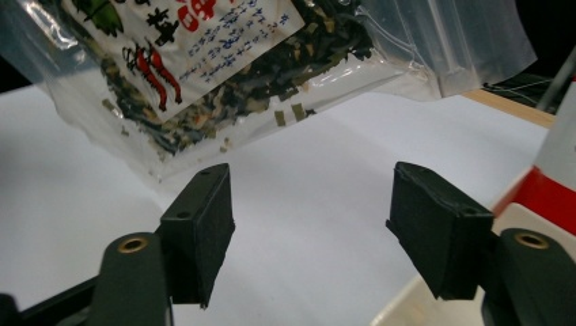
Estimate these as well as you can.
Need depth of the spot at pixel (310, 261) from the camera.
Around 222 mm
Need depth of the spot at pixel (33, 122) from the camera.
Around 374 mm
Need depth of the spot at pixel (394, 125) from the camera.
Around 345 mm
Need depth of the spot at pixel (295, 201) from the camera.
Around 264 mm
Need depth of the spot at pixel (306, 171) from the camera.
Around 292 mm
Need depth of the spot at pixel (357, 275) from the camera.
Around 213 mm
